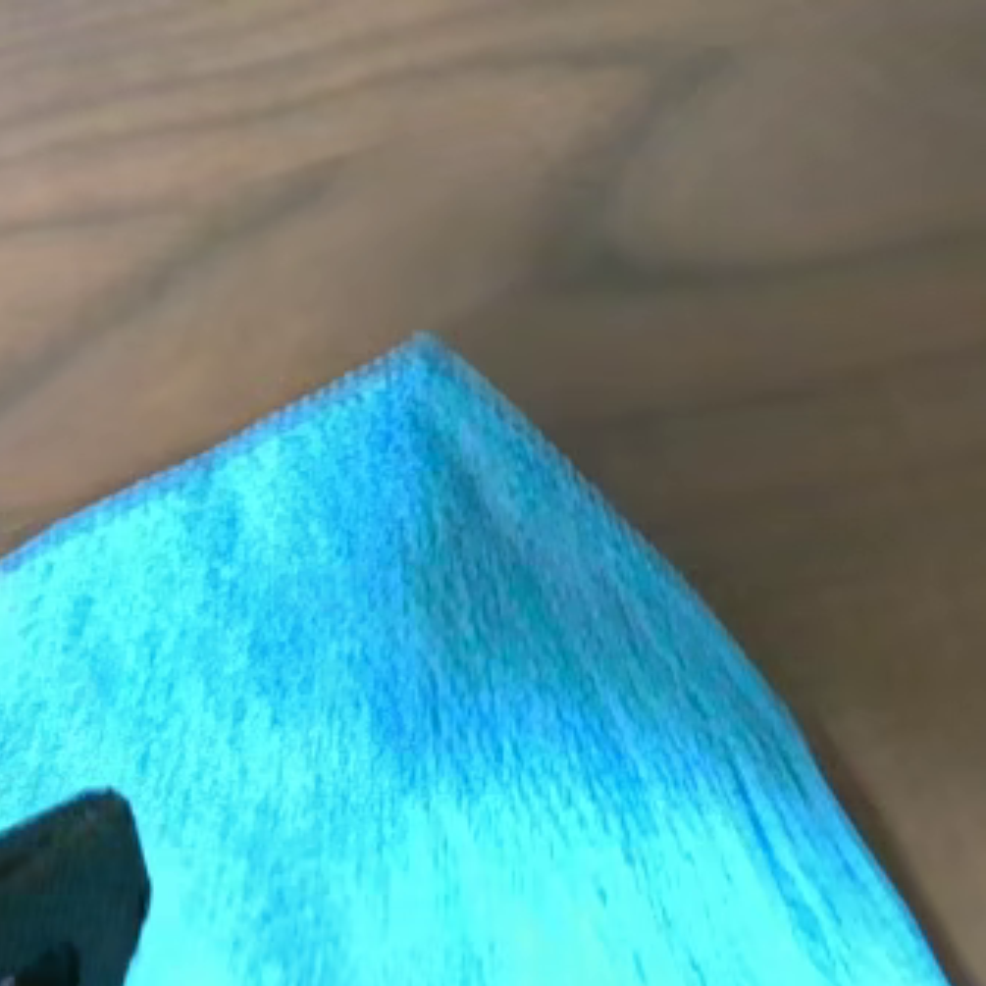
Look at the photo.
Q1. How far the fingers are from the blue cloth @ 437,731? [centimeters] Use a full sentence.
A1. The distance from the fingertips to the blue cloth @ 437,731 is 6.8 cm.

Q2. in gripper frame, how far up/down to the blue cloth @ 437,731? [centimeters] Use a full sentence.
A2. The gripper's vertical error to the blue cloth @ 437,731, expressed in its own frame, is 2.5 cm down.

